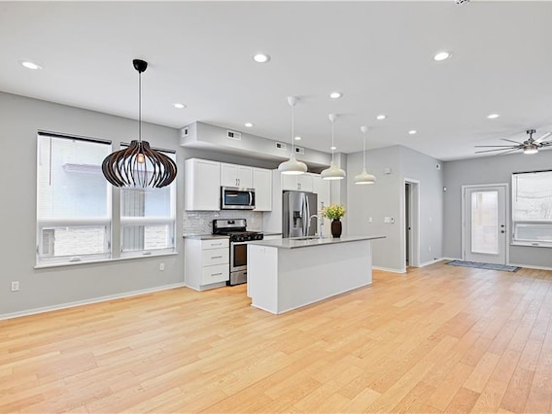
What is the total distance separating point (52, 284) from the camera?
4302mm

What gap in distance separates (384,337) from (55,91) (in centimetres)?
490

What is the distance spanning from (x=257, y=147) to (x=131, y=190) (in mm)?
2374

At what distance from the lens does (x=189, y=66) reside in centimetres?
323

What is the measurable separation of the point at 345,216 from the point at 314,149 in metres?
1.88

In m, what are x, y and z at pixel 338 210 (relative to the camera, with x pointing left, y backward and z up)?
(-1.04, -5.01, -0.06)

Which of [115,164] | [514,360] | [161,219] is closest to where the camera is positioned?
[514,360]

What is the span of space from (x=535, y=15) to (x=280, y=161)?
5200mm

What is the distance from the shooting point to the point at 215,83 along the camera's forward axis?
11.9 feet

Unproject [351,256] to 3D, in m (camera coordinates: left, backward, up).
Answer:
(-1.29, -5.17, -0.83)

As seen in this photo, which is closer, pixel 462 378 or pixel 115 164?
pixel 462 378

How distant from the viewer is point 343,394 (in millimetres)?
2238

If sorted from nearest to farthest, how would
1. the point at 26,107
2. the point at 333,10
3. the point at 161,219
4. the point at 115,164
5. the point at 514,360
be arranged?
the point at 333,10 < the point at 514,360 < the point at 115,164 < the point at 26,107 < the point at 161,219

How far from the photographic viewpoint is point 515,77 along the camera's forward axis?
10.8 ft

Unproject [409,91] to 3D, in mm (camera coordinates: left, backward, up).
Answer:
(-1682, -3792, 1445)

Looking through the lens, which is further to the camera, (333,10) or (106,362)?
(106,362)

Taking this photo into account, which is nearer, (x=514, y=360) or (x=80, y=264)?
(x=514, y=360)

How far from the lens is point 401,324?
362 cm

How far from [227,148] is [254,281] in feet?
8.43

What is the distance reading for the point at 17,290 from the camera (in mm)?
4065

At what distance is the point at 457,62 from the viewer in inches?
119

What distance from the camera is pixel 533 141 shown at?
17.4ft

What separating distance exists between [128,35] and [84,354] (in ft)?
9.56
